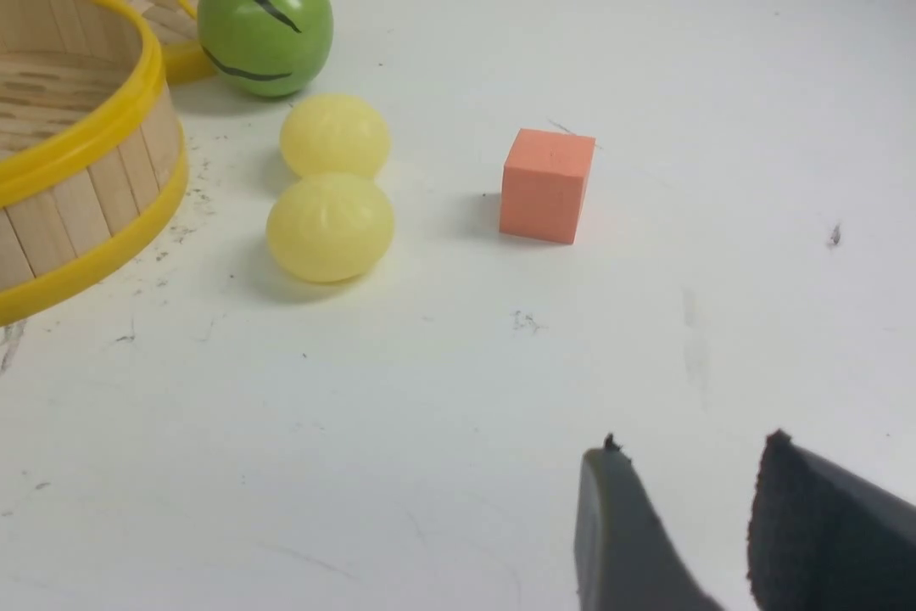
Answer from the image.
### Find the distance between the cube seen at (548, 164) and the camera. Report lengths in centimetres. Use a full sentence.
The cube seen at (548, 164) has a depth from the camera of 34 centimetres.

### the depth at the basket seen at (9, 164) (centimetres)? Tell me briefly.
The depth of the basket seen at (9, 164) is 29 centimetres.

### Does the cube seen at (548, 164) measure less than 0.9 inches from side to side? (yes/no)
no

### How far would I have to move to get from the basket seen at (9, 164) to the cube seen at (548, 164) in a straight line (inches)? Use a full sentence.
The 3D distance between the basket seen at (9, 164) and the cube seen at (548, 164) comes to 9 inches.

